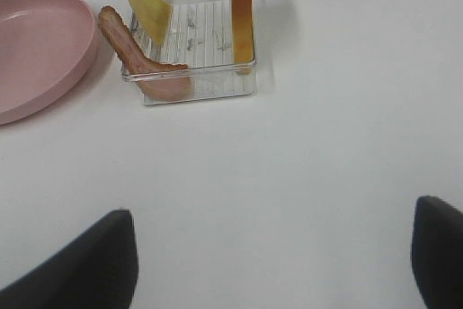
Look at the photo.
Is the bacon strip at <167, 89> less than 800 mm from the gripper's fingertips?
yes
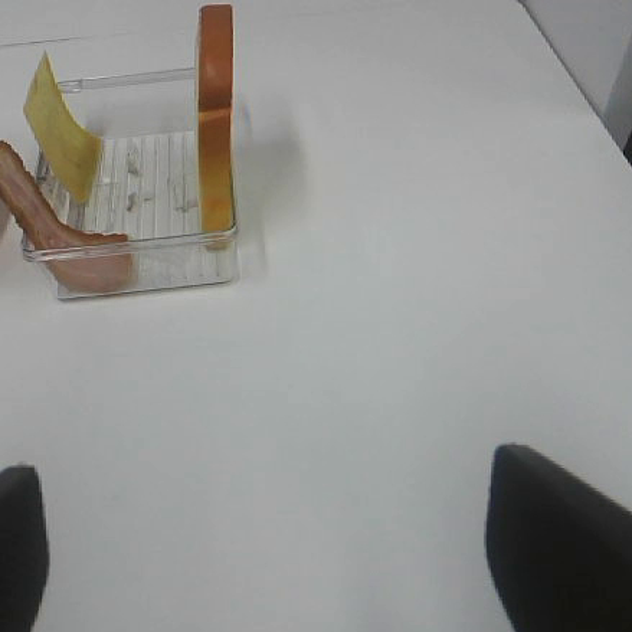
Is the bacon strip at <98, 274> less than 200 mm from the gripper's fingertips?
no
